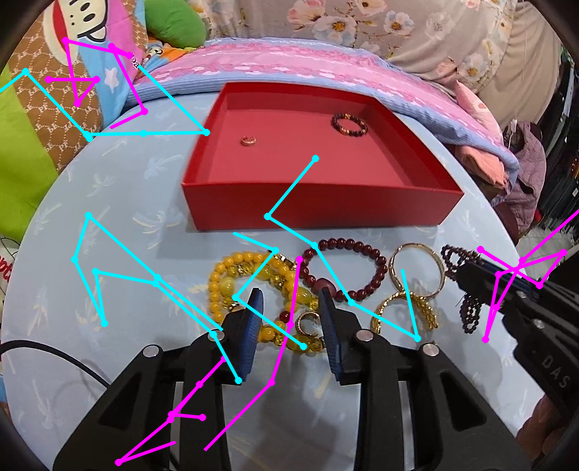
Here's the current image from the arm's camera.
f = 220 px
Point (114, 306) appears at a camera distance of 4.7 in.
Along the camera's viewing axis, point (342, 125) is 11.9 in out.
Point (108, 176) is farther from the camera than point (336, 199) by 1.6 in.
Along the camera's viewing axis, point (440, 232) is 7.8 in out.
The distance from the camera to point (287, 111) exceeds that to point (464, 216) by 3.3 in.
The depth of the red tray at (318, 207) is 6.2 in.
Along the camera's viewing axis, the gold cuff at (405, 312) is 5.7 in out.
